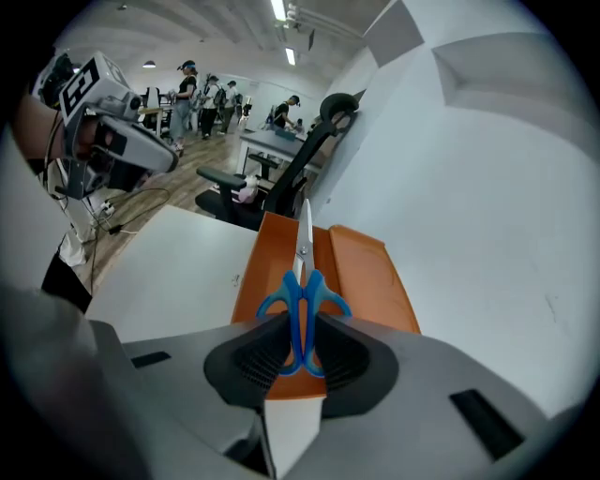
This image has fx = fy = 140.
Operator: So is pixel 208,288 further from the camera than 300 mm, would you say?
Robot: no
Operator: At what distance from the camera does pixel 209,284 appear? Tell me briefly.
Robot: Depth: 178 mm.
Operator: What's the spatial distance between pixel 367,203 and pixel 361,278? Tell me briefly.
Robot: About 464 mm, straight-line.
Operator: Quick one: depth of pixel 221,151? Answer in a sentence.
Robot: Its depth is about 2485 mm.
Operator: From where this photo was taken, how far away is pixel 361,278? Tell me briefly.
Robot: Roughly 207 mm from the viewpoint.
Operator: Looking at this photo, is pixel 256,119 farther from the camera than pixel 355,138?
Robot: yes
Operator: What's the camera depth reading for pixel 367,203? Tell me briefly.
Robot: Close to 568 mm.
